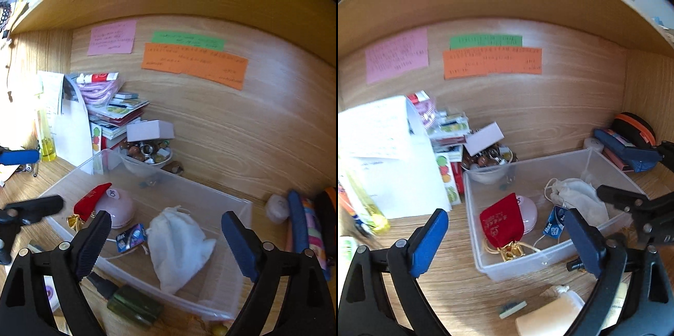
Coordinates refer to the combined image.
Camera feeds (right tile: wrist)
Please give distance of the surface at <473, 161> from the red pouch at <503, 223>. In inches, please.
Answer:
5.4 in
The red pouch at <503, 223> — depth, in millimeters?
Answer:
195 mm
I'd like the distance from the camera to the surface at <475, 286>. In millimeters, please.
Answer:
161 mm
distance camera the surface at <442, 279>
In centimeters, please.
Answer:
16.4 cm
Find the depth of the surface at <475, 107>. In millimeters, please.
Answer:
311 mm
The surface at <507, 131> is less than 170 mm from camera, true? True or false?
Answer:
false
